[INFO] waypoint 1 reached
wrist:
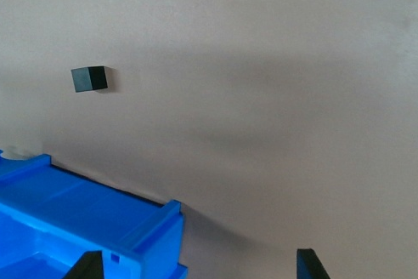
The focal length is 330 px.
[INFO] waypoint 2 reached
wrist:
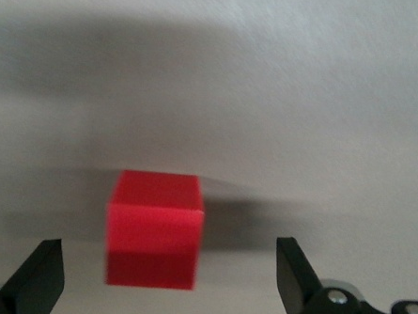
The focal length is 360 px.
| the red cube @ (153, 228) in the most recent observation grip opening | 3cm |
